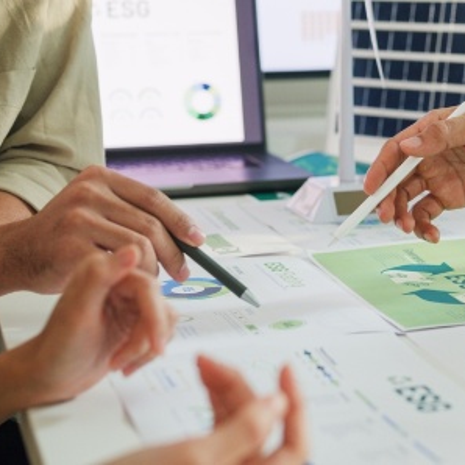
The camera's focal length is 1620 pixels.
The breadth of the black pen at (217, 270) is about 0.01 m.
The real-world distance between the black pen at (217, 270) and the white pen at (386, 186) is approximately 0.19 m.
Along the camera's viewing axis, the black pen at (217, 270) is 1.22 m out.
